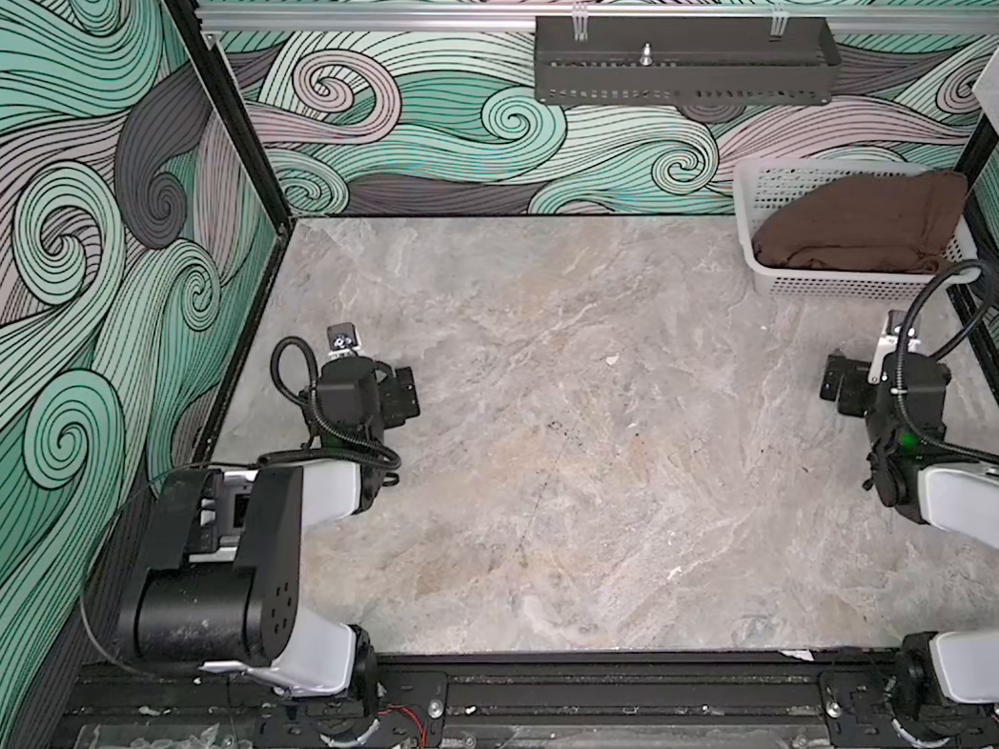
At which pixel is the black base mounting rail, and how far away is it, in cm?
(856, 694), 75.5 cm
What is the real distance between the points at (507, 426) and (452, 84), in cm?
54.1
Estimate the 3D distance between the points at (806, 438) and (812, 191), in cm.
46.5
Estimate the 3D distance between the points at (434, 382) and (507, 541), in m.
0.27
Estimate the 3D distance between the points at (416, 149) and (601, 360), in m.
0.49
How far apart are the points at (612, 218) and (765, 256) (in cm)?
29.1
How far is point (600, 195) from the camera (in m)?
1.27
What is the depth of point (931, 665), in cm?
65.0
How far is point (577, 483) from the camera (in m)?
0.93
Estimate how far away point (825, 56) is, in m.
0.96
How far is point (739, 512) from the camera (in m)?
0.91
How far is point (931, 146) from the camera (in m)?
1.20
